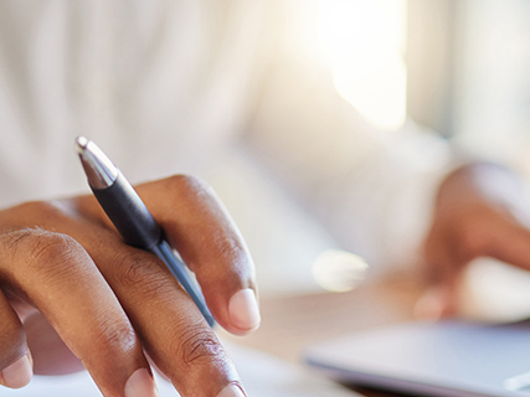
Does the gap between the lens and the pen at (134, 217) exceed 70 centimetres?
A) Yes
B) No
B
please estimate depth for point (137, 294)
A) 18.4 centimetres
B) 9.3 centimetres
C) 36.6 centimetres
C
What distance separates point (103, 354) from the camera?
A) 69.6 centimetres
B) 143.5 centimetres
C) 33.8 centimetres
C
